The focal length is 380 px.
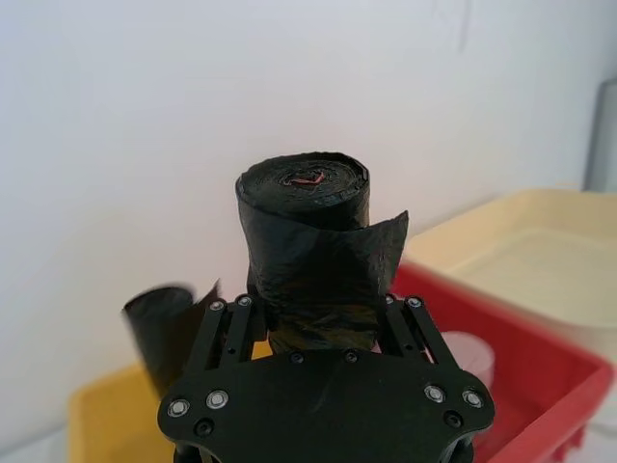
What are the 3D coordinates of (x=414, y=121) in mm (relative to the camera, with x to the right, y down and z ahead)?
(146, -159, 526)

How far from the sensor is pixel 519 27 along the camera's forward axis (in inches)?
23.72

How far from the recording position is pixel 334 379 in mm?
107

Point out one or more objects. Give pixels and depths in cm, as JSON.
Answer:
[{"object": "garbage bag", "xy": [308, 252], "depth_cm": 12.7}]

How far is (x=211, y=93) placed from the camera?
1.211 ft

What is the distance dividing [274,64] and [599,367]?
1.284 ft

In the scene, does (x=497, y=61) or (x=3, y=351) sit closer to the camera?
(x=3, y=351)

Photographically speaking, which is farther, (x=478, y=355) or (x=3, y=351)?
(x=3, y=351)

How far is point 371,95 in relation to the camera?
0.475m

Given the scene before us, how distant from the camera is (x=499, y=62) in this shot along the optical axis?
598 millimetres

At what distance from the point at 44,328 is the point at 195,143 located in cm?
22.1

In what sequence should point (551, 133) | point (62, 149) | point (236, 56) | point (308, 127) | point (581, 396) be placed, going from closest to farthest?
point (581, 396) → point (62, 149) → point (236, 56) → point (308, 127) → point (551, 133)

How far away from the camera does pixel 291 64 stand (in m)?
0.406

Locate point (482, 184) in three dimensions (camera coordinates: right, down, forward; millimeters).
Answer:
(300, -89, 655)

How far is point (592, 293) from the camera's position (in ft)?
1.545

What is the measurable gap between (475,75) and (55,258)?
1.959ft

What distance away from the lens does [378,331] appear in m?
0.148

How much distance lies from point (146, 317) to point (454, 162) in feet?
1.695
